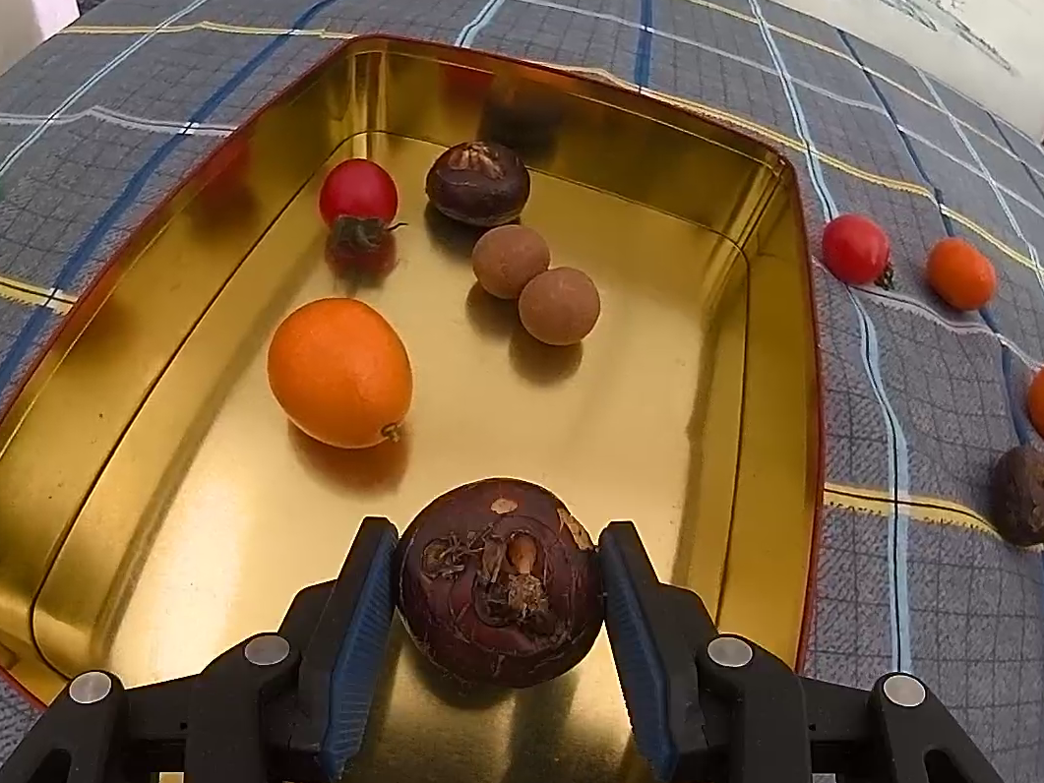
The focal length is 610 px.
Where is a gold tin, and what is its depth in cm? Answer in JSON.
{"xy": [779, 460], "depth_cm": 14.3}
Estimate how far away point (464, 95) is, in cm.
21.8
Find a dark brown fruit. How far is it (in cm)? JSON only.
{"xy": [501, 583], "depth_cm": 9.9}
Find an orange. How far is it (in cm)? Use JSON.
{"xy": [341, 372], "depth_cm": 14.1}
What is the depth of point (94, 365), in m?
0.132
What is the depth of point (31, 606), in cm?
12.0
